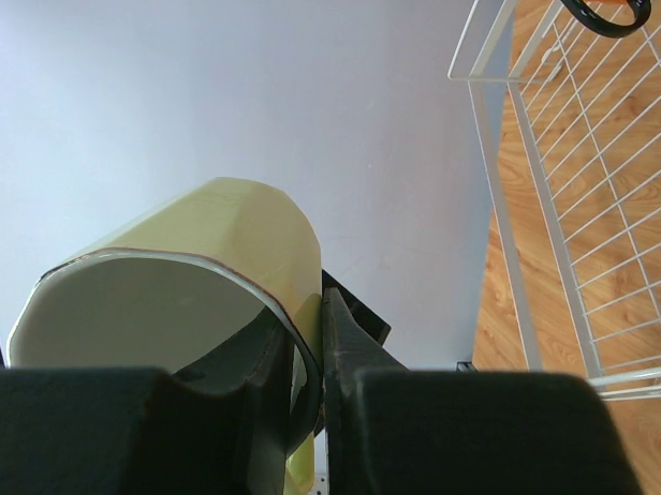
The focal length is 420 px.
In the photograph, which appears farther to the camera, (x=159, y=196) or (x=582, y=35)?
(x=159, y=196)

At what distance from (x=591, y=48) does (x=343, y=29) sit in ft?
1.255

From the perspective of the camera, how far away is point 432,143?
0.751 metres

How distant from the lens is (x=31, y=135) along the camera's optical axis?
2.384ft

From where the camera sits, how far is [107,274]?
0.442 ft

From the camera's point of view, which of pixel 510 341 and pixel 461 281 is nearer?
pixel 510 341

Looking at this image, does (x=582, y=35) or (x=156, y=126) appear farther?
(x=156, y=126)

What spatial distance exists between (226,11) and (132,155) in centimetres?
29.9

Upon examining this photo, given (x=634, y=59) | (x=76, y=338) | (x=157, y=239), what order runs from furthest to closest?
1. (x=634, y=59)
2. (x=76, y=338)
3. (x=157, y=239)

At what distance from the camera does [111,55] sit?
2.271 ft

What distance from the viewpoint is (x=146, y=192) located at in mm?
762

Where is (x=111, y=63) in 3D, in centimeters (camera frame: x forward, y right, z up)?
(69.6, -37.3, 31.3)

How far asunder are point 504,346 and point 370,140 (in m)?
0.417

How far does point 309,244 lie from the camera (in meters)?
0.149

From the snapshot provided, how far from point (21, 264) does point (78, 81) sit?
1.213 feet

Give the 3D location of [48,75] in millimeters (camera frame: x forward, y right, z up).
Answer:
(698, -481, 294)

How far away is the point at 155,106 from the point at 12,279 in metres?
0.450

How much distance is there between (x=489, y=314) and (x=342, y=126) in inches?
16.61

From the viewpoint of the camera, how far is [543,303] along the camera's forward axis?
56.6 centimetres

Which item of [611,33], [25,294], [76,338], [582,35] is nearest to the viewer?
[76,338]

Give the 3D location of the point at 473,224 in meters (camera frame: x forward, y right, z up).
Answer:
(0.796, 0.273, 0.044)

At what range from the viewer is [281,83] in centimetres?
71.5

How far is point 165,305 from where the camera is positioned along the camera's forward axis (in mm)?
157
